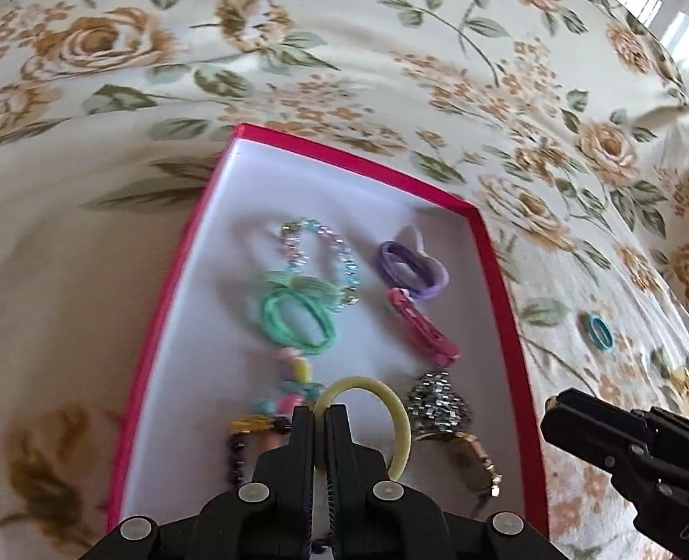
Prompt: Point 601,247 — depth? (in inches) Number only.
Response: 17.9

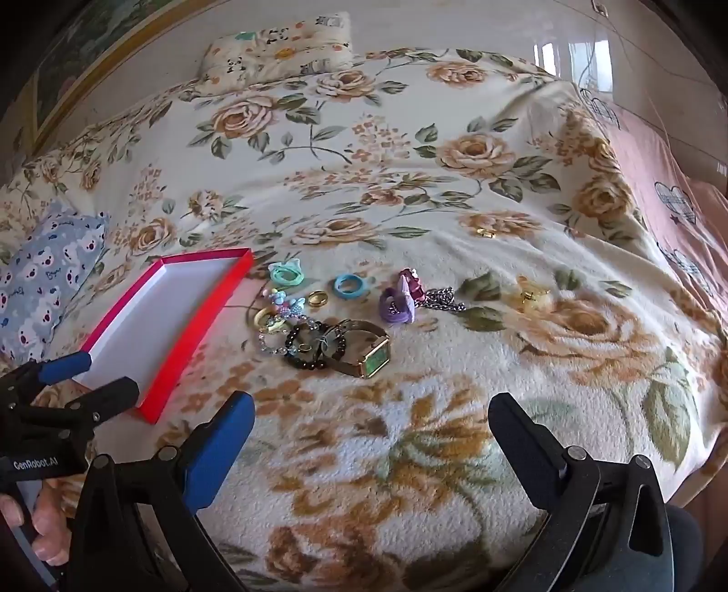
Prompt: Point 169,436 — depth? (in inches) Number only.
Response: 7.0

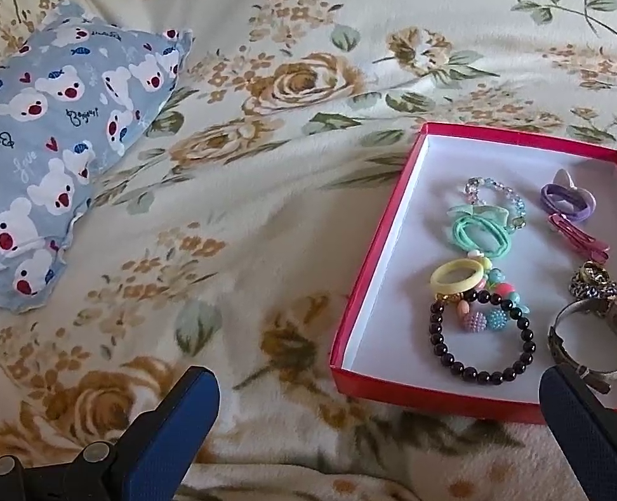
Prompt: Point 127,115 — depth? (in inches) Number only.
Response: 21.6

